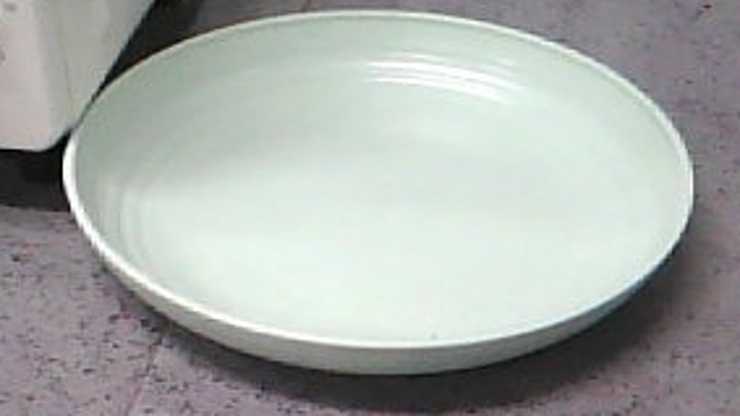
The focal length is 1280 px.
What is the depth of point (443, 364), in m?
0.346
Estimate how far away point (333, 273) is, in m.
0.397
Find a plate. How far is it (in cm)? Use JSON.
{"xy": [338, 192], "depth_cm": 43.2}
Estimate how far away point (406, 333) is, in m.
0.373
